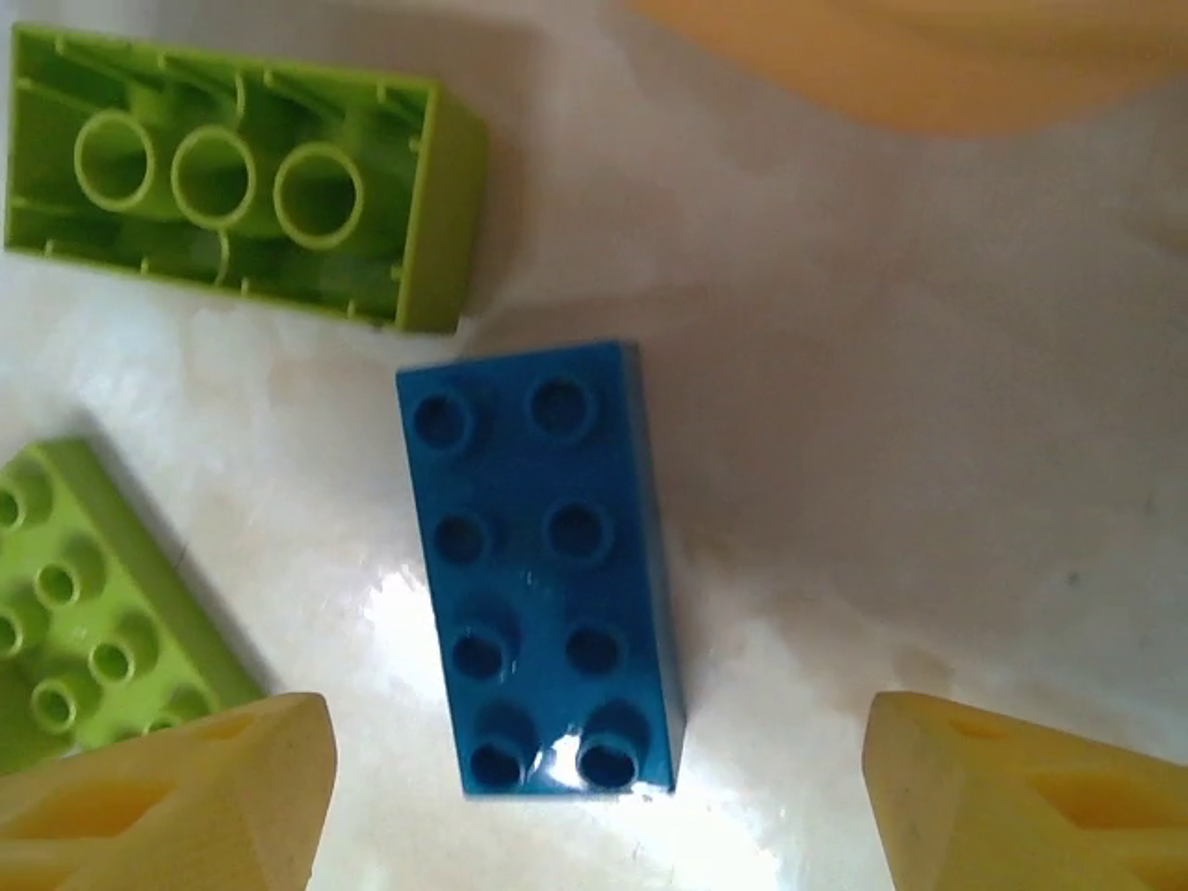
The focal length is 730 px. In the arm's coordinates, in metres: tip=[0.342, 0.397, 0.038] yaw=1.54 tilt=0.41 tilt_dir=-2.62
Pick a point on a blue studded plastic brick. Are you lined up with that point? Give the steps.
Blue studded plastic brick: at (529, 463)
Spot straight below the gripper: (606, 713)
Offset right in the image ≈ -0.010 m
Offset up in the image ≈ 0.034 m
Image right, in the arm's axes = (cos(yaw), sin(yaw)) = (cos(1.54), sin(1.54)) = (0.031, 1.000)
Image up, in the arm's axes = (-sin(yaw), cos(yaw)) = (-1.000, 0.031)
Move = offset right × image right + offset up × image up = -0.010 × (0.031, 1.000) + 0.034 × (-1.000, 0.031) = (-0.034, -0.009) m
Target = tip + move = (0.342, 0.397) + (-0.034, -0.009) = (0.308, 0.388) m
Length of the move = √((-0.034)² + (-0.009)²) = 0.035 m
Lined up (within 0.02 m)? 0.035 ≥ 0.02, so no
